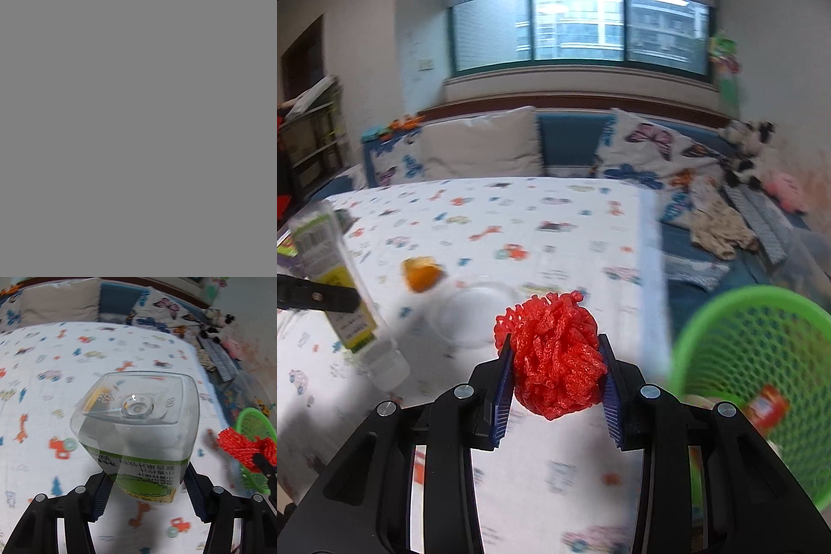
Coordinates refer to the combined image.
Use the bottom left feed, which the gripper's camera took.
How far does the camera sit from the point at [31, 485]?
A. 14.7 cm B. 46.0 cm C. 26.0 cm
A
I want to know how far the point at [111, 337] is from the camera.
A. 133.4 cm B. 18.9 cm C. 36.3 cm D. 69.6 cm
C
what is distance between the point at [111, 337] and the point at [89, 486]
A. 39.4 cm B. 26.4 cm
A
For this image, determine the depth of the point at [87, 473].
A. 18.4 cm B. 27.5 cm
A
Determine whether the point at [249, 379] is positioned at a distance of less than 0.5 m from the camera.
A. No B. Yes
A
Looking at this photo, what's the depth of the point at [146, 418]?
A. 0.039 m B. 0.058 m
B
